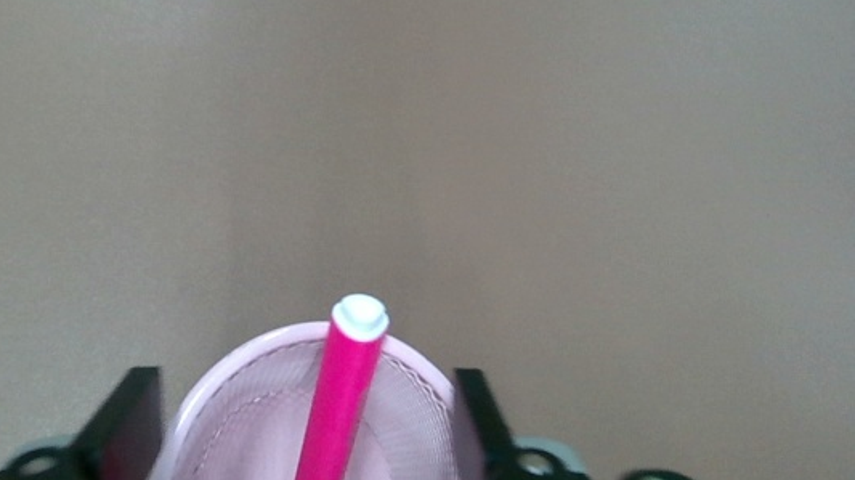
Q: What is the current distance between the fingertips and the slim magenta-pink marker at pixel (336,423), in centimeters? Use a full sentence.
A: The distance separating the slim magenta-pink marker at pixel (336,423) from the fingertips is 2.3 cm.
